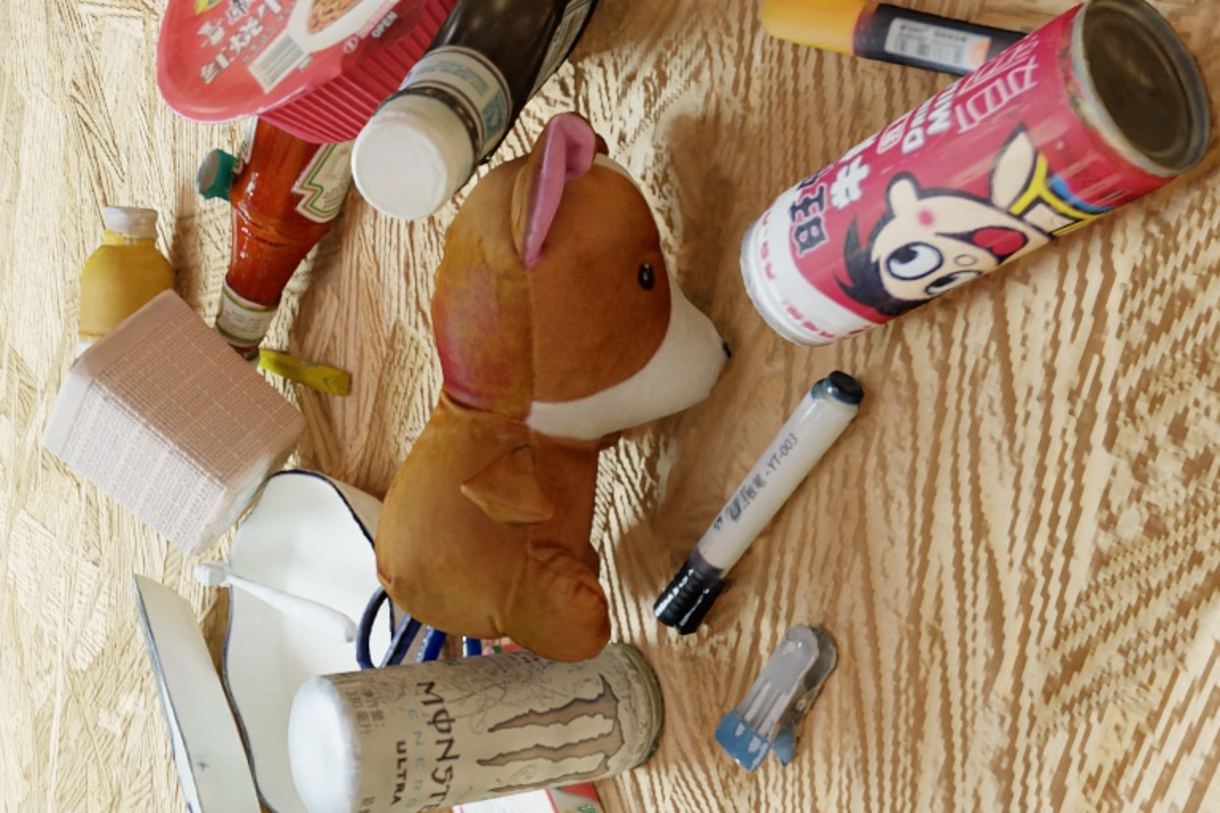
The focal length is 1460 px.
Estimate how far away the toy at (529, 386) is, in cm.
55.2
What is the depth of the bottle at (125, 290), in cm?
100.1
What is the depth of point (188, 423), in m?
0.775
